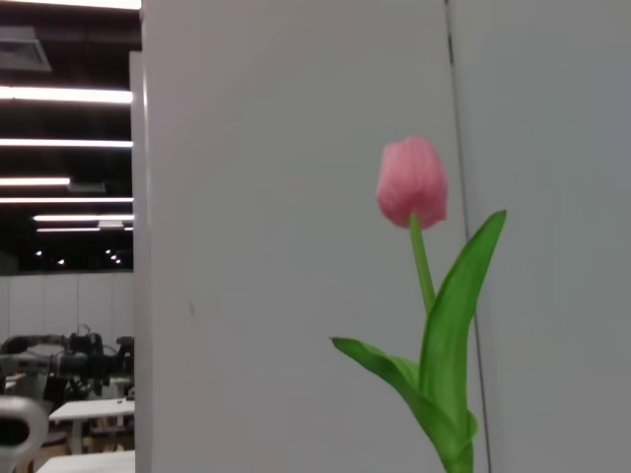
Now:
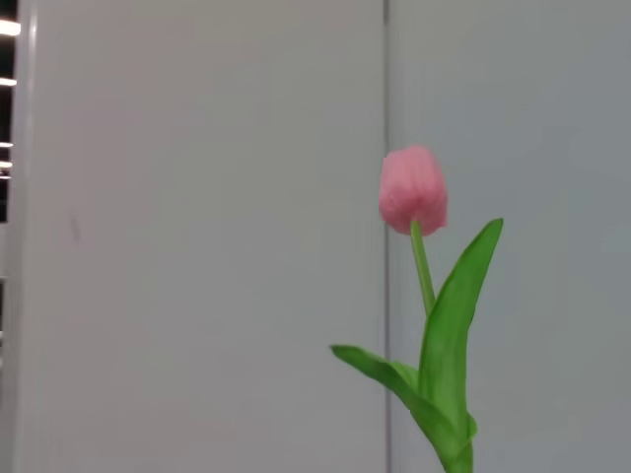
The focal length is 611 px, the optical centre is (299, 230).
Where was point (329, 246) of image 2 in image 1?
[417, 306]
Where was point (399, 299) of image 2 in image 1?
[490, 352]
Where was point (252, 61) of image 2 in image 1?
[331, 145]
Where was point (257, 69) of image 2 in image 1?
[336, 152]
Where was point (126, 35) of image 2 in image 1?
[221, 140]
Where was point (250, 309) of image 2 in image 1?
[348, 371]
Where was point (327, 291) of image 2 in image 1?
[419, 349]
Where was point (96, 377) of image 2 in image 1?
[219, 441]
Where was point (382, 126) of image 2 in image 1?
[457, 188]
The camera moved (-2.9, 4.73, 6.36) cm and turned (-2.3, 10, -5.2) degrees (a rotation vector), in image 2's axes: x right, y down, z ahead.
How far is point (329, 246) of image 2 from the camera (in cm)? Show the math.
Match in image 1: (417, 306)
Lens distortion: small
With the camera's turn undone = (417, 306) rotated by (2.3, -10, 5.2) degrees = (303, 285)
Disparity in y = 285 - 246 = 39 px
Pixels from centre = 285 - 230 = 55 px
Depth = (focal length × move down - pixels from centre × move ahead) / disparity = (611 × 4.73 - 55 × 6.36) / 39 = (2890.03 - 349.8) / 39 = 2540.23 / 39 = 65.1 cm
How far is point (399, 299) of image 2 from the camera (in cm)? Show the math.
Match in image 1: (490, 352)
Lens distortion: small
With the camera's turn undone = (490, 352) rotated by (2.3, -10, 5.2) degrees = (367, 334)
Disparity in y = 334 - 299 = 35 px
Pixels from centre = 334 - 230 = 104 px
Depth = (focal length × move down - pixels from centre × move ahead) / disparity = (611 × 4.73 - 104 × 6.36) / 35 = (2890.03 - 661.44) / 35 = 2228.59 / 35 = 63.7 cm
